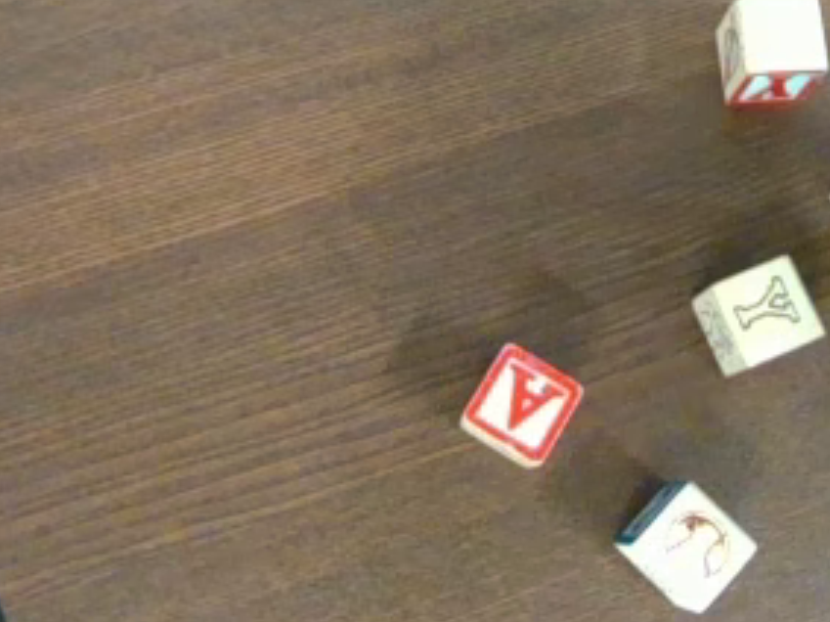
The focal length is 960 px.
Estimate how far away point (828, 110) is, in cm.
37.5
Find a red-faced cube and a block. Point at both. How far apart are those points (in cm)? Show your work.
Red-faced cube: pixel (769, 36), depth ≈ 34.6 cm
Block: pixel (684, 544), depth ≈ 30.4 cm
Offset in the image plane ≈ 17.8 cm
Depth offset = 34.6 − 30.4 = 4.2 cm
Distance = √(offset in the image plane² + depth offset²) = √(17.8² + 4.2²) = 18.3 cm
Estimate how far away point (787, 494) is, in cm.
34.0
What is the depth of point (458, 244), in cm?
35.3
